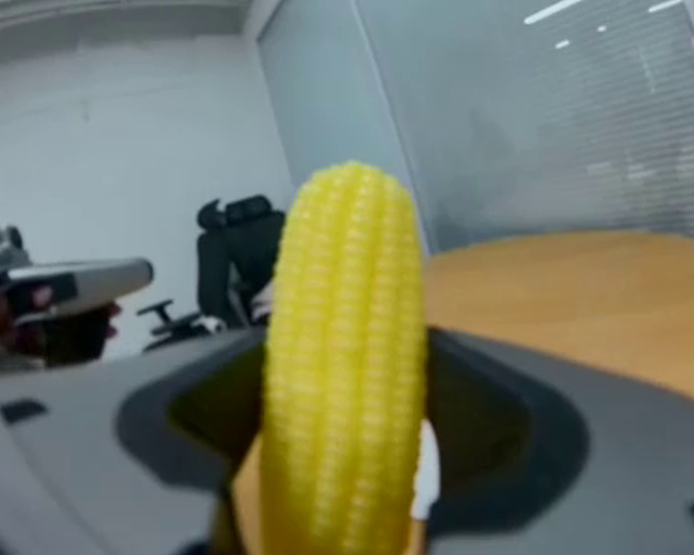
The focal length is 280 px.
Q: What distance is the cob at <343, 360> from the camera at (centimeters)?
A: 10 cm
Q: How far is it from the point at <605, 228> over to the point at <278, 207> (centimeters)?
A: 206 cm
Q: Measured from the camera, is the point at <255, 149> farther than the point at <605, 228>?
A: Yes
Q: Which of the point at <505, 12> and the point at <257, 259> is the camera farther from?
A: The point at <257, 259>
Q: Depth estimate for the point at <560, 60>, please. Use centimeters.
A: 51 cm
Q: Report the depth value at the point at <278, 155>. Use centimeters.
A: 205 cm
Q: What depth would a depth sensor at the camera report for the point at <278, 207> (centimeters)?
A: 216 cm
